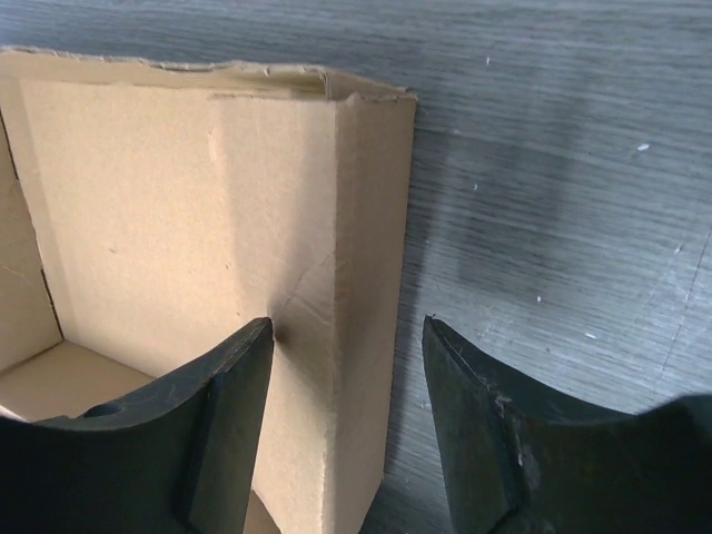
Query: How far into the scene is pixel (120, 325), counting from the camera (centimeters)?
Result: 27.9 cm
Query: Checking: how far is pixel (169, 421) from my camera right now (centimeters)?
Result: 6.8 cm
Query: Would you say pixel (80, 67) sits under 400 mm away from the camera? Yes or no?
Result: yes
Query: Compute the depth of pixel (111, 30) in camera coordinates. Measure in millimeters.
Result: 203 mm
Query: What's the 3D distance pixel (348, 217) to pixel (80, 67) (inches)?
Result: 6.4 in
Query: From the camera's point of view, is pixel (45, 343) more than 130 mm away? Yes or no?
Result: yes
